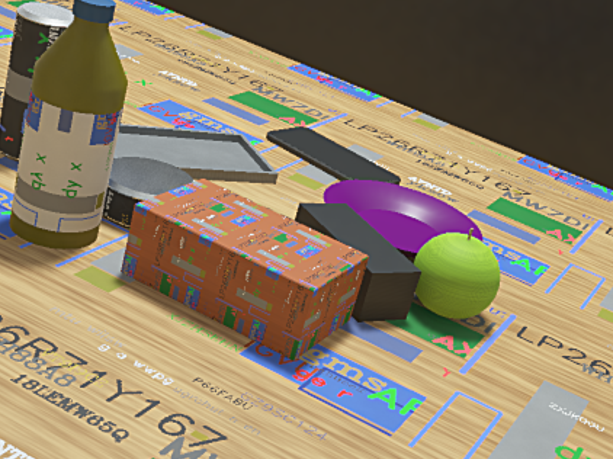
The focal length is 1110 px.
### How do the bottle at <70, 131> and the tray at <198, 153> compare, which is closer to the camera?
the bottle

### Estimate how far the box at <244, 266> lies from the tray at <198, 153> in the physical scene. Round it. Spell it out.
thirty-three centimetres

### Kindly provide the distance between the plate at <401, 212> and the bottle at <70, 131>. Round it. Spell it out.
thirty-nine centimetres

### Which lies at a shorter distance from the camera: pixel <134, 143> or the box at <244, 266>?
the box at <244, 266>

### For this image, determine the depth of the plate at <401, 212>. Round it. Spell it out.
one hundred eleven centimetres

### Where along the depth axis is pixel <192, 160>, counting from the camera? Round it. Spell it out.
one hundred nine centimetres

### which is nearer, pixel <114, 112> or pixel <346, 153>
pixel <114, 112>

